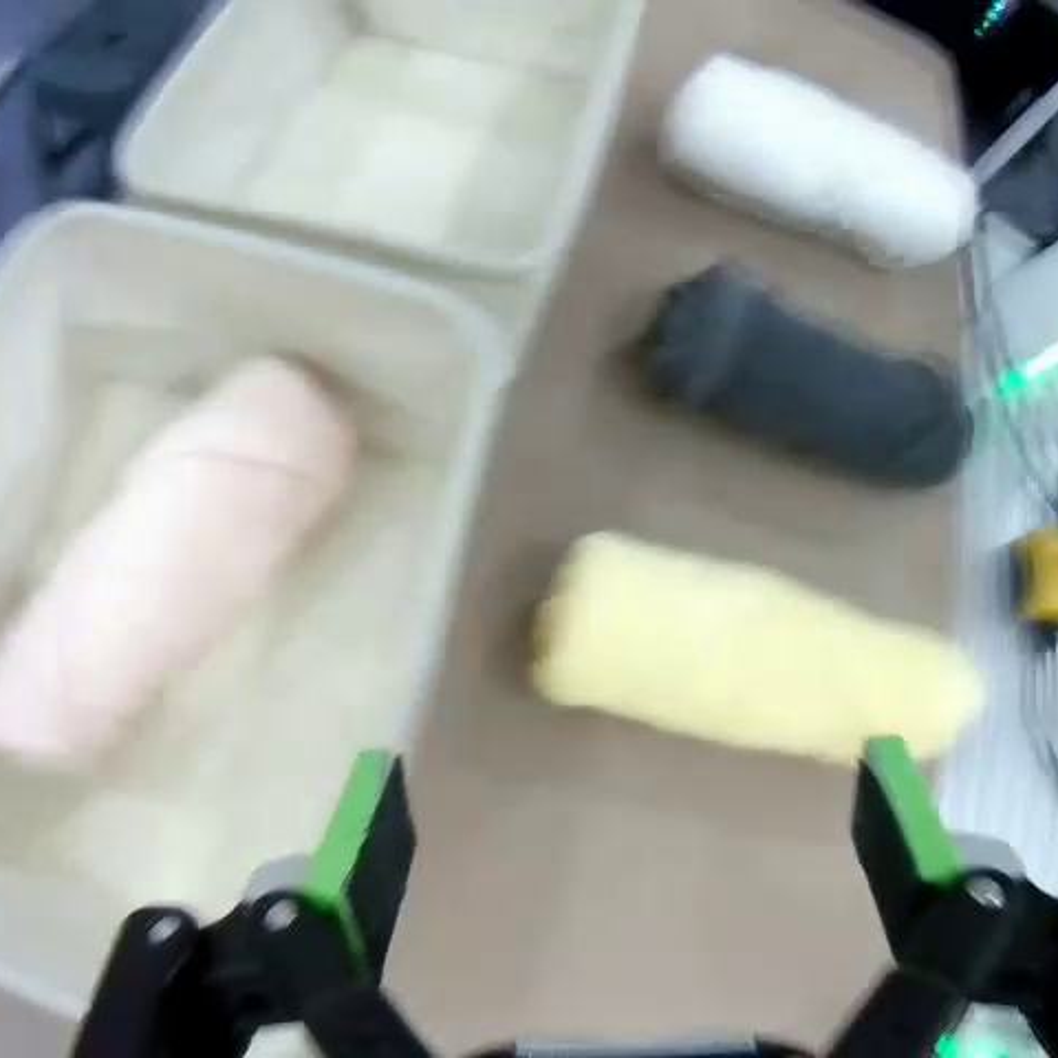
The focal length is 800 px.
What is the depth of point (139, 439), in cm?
36.1
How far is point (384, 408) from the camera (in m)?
0.367
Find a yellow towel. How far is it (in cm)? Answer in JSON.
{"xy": [673, 640], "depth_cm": 35.3}
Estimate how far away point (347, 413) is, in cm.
37.5
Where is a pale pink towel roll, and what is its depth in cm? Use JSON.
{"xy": [228, 490], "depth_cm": 30.8}
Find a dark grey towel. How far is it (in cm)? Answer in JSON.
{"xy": [873, 413], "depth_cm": 43.2}
